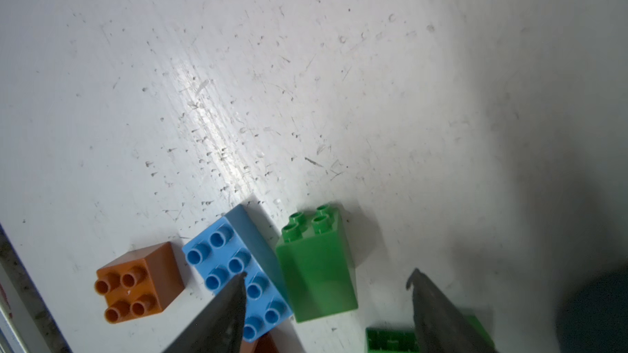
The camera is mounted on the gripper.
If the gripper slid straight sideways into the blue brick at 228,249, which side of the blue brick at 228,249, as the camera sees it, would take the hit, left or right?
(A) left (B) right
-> (B)
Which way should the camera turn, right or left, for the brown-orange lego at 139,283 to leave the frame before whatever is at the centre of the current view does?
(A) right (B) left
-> (A)
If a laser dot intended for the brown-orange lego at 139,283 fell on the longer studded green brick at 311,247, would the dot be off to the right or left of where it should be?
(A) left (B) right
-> (B)
